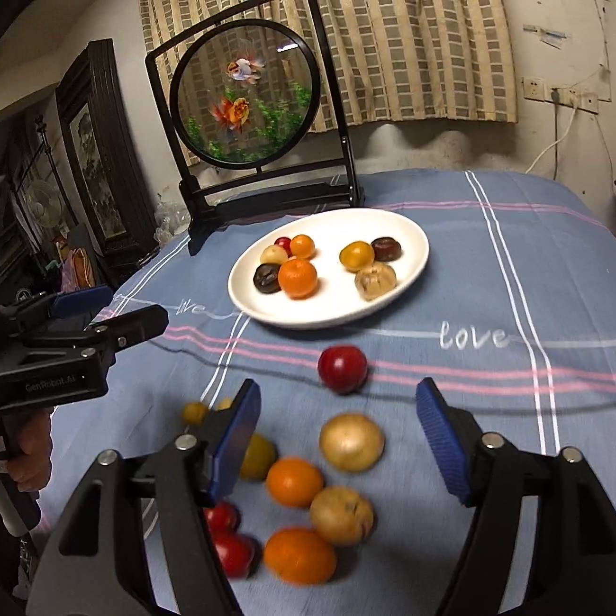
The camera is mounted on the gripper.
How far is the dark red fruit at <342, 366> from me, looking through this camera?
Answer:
Approx. 22.6 cm.
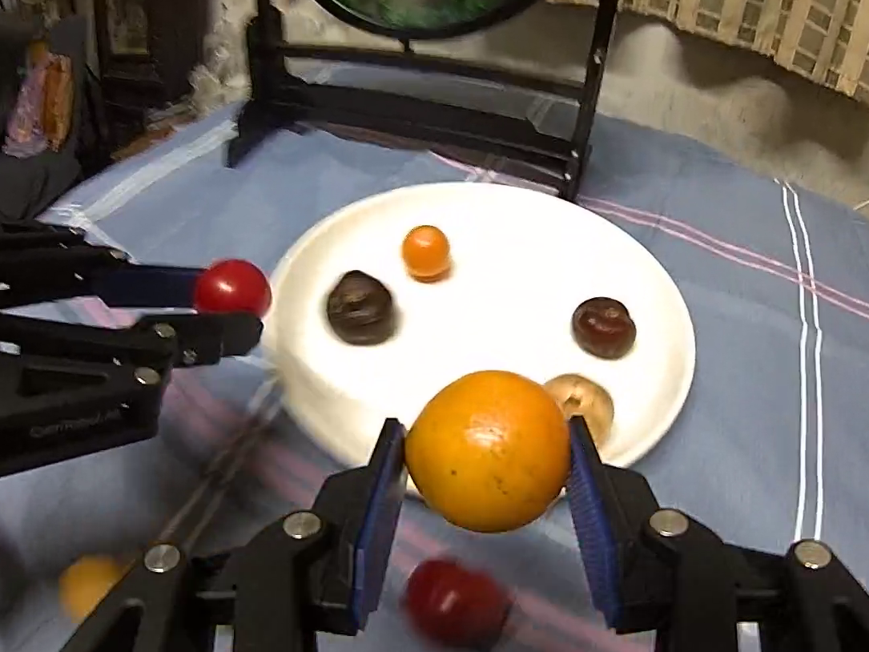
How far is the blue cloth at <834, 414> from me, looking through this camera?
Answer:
Approx. 26.4 cm.
